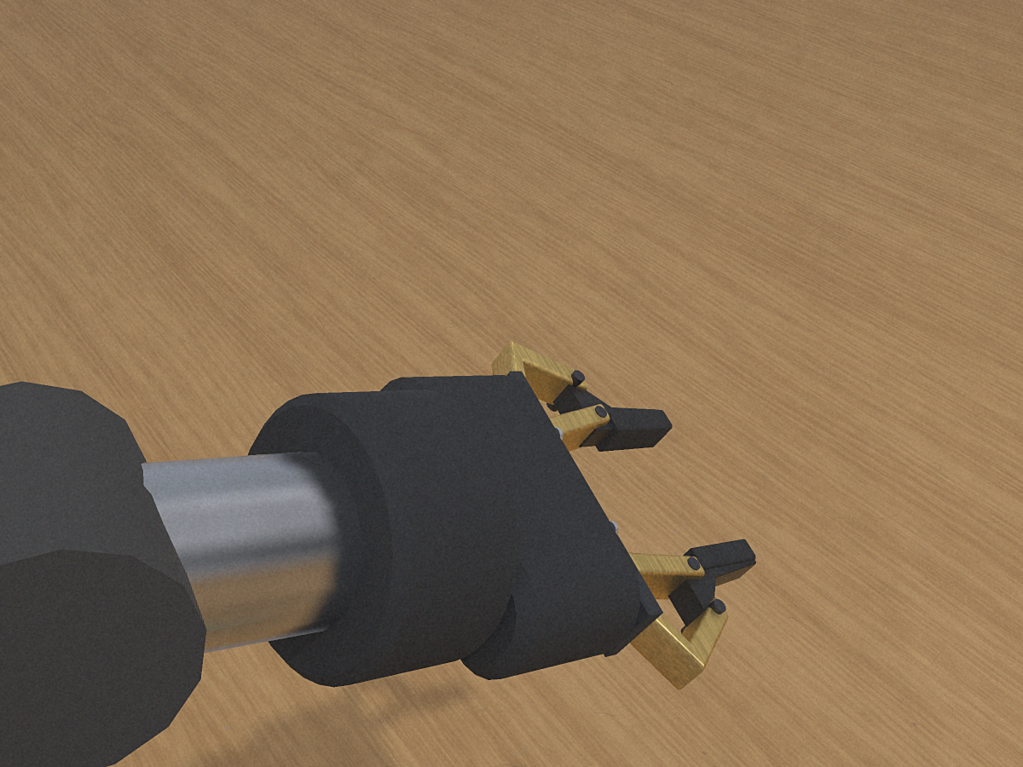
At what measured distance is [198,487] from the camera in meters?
0.287

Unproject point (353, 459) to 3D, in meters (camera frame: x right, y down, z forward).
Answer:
(-0.038, 0.018, 0.310)

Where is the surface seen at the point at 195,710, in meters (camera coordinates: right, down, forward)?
(-0.192, 0.199, 0.788)

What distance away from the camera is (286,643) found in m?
0.332

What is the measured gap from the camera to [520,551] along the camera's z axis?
0.336m

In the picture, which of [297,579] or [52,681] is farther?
[297,579]

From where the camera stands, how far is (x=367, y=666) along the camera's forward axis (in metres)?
0.311

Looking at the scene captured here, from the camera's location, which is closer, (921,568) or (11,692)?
(11,692)

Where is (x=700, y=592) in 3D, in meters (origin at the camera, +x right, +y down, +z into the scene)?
(0.057, 0.063, 0.390)

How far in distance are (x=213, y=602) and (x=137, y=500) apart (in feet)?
0.097

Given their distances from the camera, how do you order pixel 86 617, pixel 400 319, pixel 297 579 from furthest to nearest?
1. pixel 400 319
2. pixel 297 579
3. pixel 86 617

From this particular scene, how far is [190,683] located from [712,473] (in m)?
0.762

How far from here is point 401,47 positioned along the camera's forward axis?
1880 mm

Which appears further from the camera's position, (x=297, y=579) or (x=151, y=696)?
(x=297, y=579)

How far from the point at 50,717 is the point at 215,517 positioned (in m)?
0.053

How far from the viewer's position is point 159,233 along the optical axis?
1.353 meters

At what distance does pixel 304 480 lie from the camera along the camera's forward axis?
30.6 cm

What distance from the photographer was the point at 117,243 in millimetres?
1332

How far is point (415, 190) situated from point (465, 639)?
1160 millimetres

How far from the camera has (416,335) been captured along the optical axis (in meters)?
1.174

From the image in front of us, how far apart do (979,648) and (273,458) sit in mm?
654

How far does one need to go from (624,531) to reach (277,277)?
0.502m

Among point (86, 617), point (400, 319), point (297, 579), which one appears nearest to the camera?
point (86, 617)
